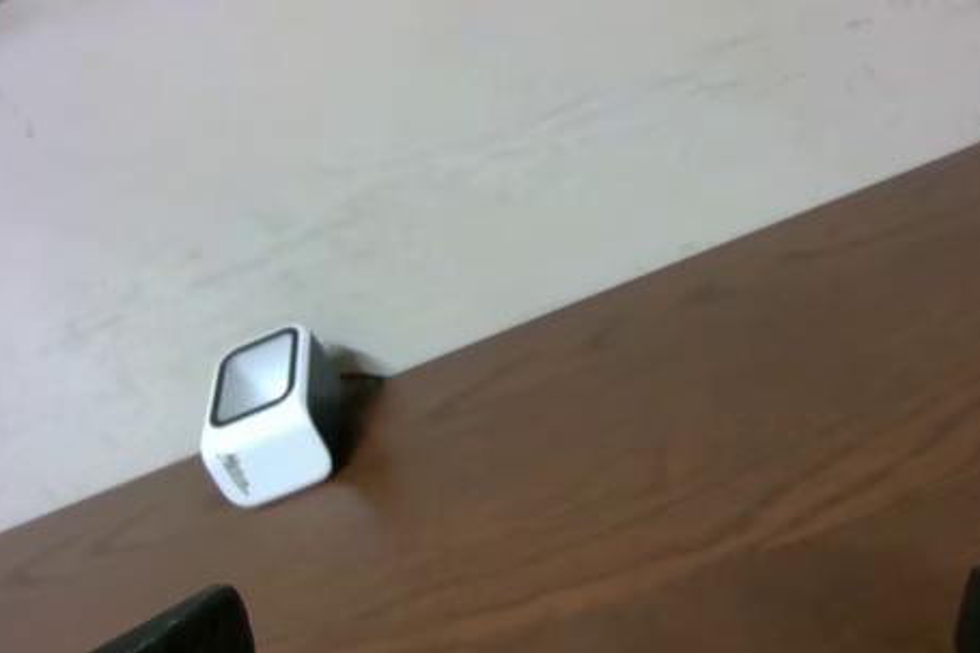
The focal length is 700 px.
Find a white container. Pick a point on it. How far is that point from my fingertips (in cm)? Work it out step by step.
Where the fingertips would meet: at (591, 641), depth ≈ 9.5 cm
White container: at (276, 410), depth ≈ 49.6 cm
Forward = object depth − fingertip depth = 49.6 − 9.5 = 40.1 cm
Right of the fingertips ≈ -22.5 cm
Down from the fingertips ≈ -1.7 cm
Total distance = √(forward² + right² + down²) = √(40.1² + (-22.5)² + (-1.7)²) = 46.0 cm
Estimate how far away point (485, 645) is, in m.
0.328
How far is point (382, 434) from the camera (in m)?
0.546
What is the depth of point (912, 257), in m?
0.473
